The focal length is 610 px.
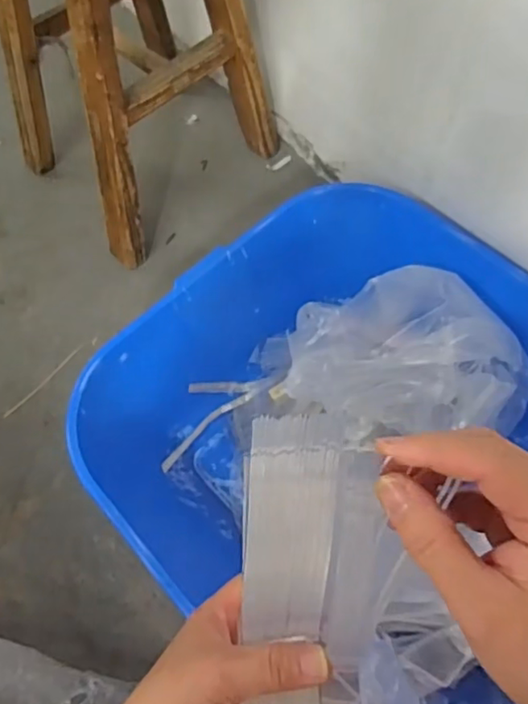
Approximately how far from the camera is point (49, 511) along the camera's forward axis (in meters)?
0.76

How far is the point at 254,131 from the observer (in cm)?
93.8

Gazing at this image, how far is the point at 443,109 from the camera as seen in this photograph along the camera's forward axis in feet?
2.29

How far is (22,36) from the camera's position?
762 millimetres

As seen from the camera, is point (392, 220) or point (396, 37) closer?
point (396, 37)

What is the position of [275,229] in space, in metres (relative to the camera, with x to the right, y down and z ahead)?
(0.014, -0.156, 0.756)

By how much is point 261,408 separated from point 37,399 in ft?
1.02

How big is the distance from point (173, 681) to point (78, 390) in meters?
0.38

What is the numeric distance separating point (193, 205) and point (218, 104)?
223mm

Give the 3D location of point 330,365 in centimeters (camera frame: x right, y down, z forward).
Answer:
(7.0, 1.2, 66.6)

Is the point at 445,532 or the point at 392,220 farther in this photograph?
the point at 392,220

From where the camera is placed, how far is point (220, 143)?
3.373 ft

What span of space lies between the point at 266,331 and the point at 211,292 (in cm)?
11.7

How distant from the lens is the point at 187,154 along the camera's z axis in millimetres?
1022

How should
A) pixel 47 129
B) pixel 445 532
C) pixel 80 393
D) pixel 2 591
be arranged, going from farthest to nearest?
pixel 47 129 → pixel 2 591 → pixel 80 393 → pixel 445 532

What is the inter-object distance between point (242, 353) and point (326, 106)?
38.3cm

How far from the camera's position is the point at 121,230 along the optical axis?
0.86 m

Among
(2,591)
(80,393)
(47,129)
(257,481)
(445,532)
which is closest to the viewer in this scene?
(445,532)

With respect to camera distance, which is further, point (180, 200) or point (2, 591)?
point (180, 200)

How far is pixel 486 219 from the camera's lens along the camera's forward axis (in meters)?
0.74

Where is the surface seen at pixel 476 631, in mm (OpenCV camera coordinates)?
(76, 100, 239)

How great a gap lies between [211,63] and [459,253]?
1.340ft

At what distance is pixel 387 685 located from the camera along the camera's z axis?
1.474 ft
